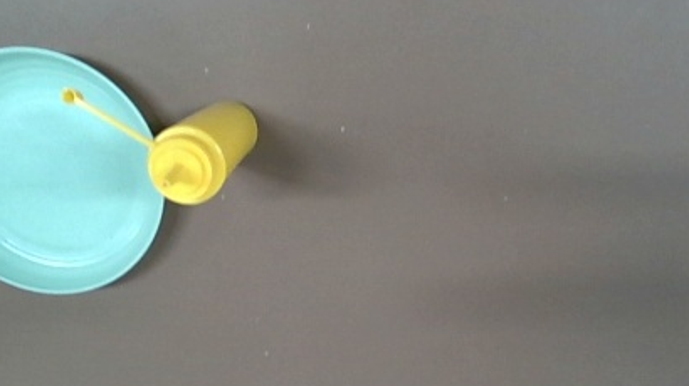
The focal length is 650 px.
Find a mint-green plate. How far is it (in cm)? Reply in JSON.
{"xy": [37, 190], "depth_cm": 53.6}
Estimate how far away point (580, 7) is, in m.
0.479
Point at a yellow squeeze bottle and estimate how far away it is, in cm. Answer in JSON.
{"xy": [195, 153], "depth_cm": 37.6}
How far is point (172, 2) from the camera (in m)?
0.489
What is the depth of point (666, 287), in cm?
54.9
